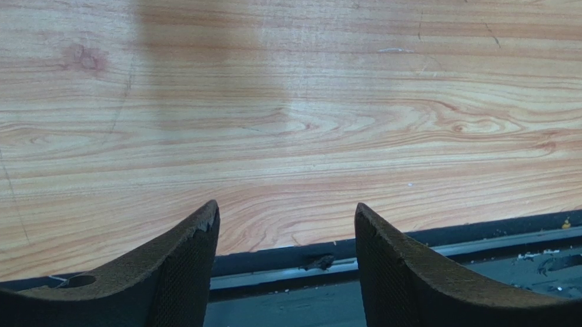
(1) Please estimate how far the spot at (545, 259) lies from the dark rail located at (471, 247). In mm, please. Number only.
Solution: 74
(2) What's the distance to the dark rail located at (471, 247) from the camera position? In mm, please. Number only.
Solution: 281
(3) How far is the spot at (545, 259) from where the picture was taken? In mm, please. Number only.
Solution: 302
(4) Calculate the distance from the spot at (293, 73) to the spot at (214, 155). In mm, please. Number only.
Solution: 55
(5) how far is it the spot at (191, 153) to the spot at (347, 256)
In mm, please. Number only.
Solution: 129
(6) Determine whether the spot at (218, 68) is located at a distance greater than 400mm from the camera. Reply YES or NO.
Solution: NO
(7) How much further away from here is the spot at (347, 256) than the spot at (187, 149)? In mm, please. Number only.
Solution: 73
